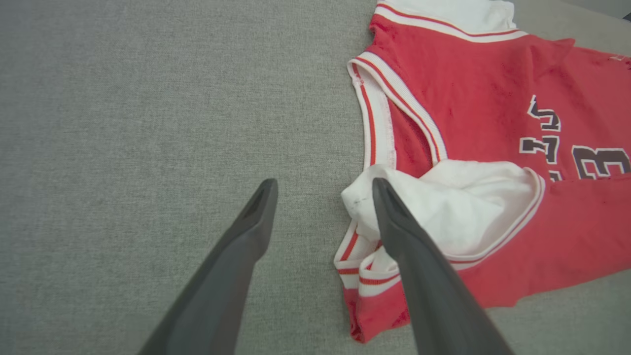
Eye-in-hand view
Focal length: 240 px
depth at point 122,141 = 6.0 inches
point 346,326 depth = 5.6 inches
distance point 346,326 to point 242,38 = 8.7 inches
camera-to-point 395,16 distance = 8.5 inches
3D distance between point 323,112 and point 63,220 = 7.0 inches
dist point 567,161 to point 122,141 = 14.0 inches
